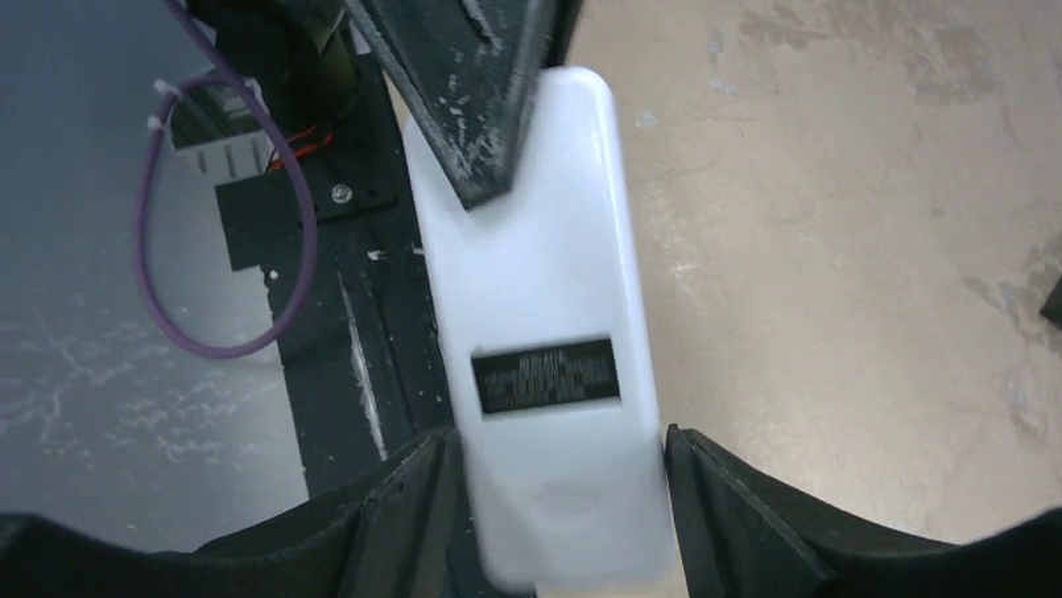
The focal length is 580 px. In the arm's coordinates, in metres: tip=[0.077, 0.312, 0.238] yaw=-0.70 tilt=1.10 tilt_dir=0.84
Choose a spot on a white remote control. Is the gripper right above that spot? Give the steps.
White remote control: pixel (529, 256)
Spot straight below the gripper: (562, 426)
Error right in the image ≈ -0.009 m
Error up in the image ≈ 0.038 m
Image right, in the arm's axes = (cos(yaw), sin(yaw)) = (cos(-0.70), sin(-0.70)) = (0.765, -0.644)
Image up, in the arm's axes = (-sin(yaw), cos(yaw)) = (0.644, 0.765)
Move = error right * image right + error up * image up = -0.009 * (0.765, -0.644) + 0.038 * (0.644, 0.765) = (0.018, 0.035) m
Target = tip + move = (0.077, 0.312) + (0.018, 0.035) = (0.095, 0.347) m
Length of the move = sqrt(0.018^2 + 0.035^2) = 0.039 m
Lined up (within 0.02 m)? 0.039 >= 0.02, so no
